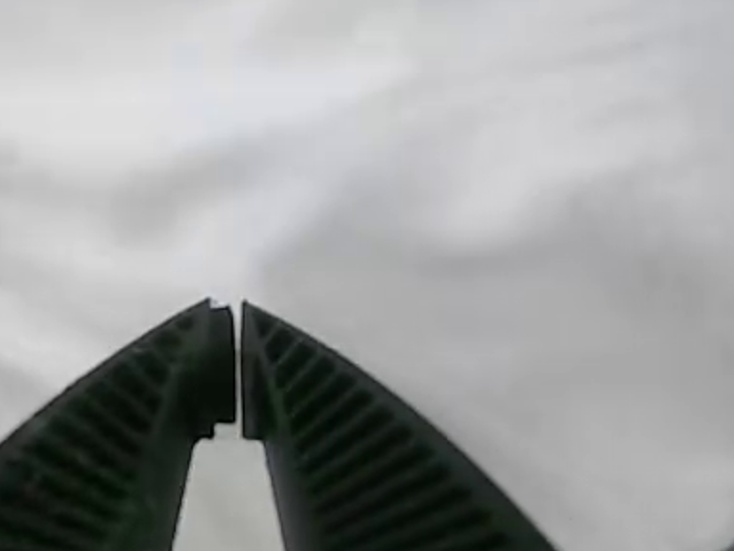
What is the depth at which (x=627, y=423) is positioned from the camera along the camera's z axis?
0.540ft

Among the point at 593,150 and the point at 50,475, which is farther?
the point at 593,150

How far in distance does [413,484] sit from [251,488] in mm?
77

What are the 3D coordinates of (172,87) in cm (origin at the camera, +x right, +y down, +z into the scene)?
(-3.1, -3.0, 13.5)

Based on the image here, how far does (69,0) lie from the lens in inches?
5.10

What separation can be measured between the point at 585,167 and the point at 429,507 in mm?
75

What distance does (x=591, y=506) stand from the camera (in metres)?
0.169

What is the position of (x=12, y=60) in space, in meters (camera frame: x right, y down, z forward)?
(-0.056, -0.034, 0.131)

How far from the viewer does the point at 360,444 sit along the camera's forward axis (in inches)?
3.93

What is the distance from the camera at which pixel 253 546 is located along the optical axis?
171 millimetres

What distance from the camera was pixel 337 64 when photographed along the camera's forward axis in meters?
0.137

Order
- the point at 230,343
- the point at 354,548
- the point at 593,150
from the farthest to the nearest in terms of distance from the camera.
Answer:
the point at 593,150 → the point at 230,343 → the point at 354,548

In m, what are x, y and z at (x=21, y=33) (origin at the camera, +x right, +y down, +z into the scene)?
(-0.054, -0.038, 0.130)

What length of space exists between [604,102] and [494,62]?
0.065ft

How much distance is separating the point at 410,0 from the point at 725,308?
77 mm

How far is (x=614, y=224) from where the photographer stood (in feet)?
0.494

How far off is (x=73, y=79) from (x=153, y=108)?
13mm

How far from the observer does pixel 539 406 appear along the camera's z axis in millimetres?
160

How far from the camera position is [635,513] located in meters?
0.172

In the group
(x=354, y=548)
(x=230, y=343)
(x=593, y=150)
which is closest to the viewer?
(x=354, y=548)

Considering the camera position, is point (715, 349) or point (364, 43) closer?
point (364, 43)

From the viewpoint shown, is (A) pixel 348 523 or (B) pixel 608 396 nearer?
(A) pixel 348 523
